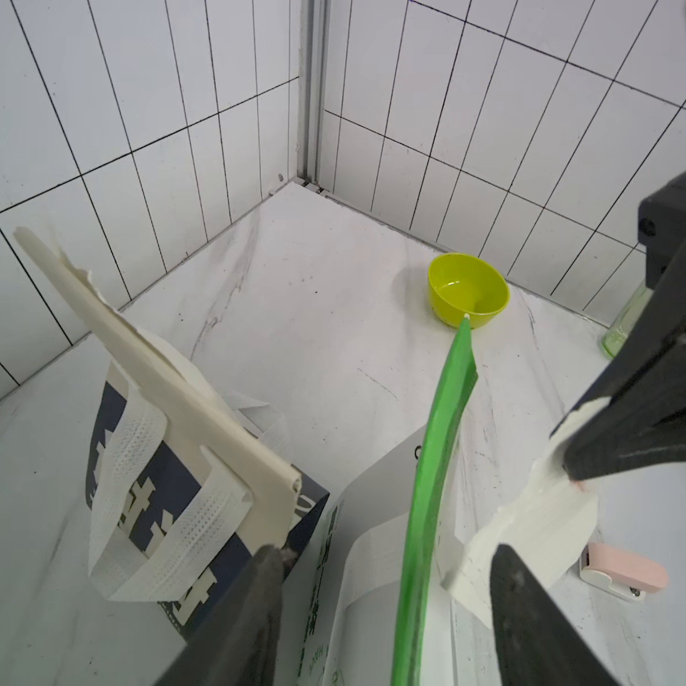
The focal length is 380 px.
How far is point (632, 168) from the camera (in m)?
0.52
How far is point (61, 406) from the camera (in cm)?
35.5
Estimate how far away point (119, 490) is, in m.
0.20
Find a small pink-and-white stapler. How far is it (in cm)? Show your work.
Location: (627, 575)
Endpoints: (614, 594), (632, 552)
Size in the image = sqrt((632 - 614)**2 + (594 - 552)**2) = 46 px
True size ~ 4.3 cm
Distance = focal length * true size / size in the image = 380 * 4.3 / 46 = 35.5 cm
